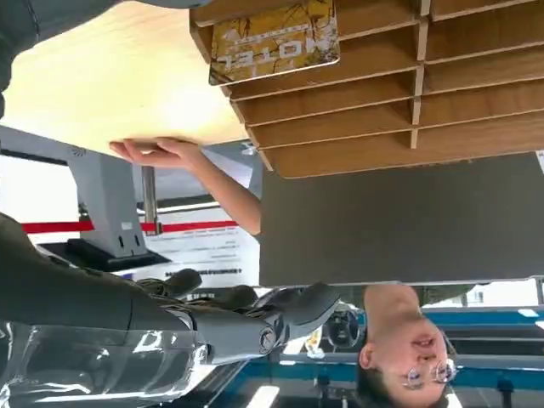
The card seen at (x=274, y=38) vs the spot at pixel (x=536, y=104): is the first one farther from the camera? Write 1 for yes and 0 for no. 0
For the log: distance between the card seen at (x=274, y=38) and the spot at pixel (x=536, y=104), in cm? ~16 centimeters.
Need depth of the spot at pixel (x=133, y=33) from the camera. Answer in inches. ~12 inches.
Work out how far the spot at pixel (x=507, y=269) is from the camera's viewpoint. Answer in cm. ~32 centimeters.
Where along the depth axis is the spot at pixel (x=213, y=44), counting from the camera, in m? ~0.16 meters.
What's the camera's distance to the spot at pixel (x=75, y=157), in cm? ~139 centimeters.
